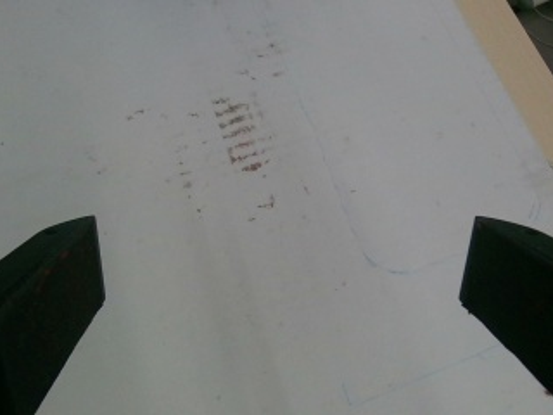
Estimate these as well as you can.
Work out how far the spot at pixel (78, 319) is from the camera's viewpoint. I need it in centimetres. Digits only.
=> 8.0
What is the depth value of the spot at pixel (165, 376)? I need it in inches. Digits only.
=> 9.8
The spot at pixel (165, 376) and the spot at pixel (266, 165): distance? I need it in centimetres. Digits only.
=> 17.5
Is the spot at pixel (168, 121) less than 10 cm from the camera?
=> Nope
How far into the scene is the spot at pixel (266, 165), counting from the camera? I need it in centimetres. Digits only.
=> 31.1
